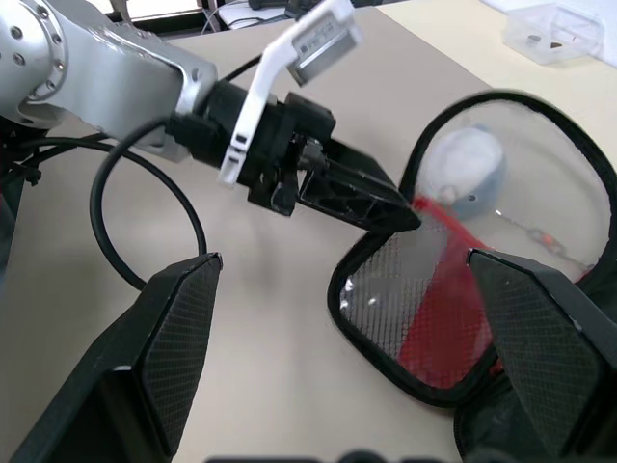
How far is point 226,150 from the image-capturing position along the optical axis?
0.194 meters

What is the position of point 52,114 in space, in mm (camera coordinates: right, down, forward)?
(-135, -63, 201)

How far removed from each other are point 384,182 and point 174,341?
0.166 m

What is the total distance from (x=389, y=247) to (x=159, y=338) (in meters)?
0.234

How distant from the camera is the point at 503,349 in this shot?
8.7 cm

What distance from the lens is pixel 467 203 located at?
31.3 cm

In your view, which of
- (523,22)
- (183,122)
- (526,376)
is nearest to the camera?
(526,376)

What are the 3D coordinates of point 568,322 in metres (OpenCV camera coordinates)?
(0.046, 0.016, 0.065)

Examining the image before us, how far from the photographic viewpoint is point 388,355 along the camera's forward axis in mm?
253

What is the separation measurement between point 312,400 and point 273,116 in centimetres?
17.6

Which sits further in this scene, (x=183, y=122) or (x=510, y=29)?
(x=510, y=29)

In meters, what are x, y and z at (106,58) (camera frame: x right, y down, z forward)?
(-0.094, -0.082, 0.179)

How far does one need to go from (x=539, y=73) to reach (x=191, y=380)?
0.626 m

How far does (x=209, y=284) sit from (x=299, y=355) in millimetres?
183

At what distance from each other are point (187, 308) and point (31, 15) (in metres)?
0.178

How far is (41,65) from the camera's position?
17.9 centimetres

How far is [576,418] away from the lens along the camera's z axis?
0.063 metres

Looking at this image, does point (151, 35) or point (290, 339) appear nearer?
point (151, 35)

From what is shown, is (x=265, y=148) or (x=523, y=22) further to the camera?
(x=523, y=22)

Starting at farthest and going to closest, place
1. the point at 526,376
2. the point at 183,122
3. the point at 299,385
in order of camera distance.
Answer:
the point at 299,385 → the point at 183,122 → the point at 526,376

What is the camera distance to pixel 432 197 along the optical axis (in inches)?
12.83

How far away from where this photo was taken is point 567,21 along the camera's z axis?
0.580 metres

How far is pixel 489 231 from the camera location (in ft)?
1.067
